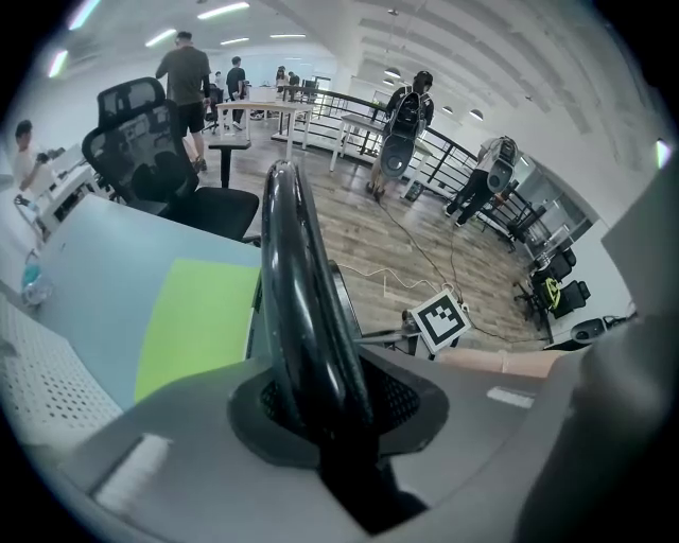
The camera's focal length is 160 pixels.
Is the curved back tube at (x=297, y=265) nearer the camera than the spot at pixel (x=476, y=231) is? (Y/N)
Y
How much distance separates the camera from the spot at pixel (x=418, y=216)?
Roughly 1.95 metres
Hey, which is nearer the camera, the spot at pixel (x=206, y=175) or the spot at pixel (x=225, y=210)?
The spot at pixel (x=225, y=210)
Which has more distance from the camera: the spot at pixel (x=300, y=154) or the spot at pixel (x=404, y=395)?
The spot at pixel (x=300, y=154)
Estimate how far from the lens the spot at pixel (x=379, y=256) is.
Roughly 1.38 metres
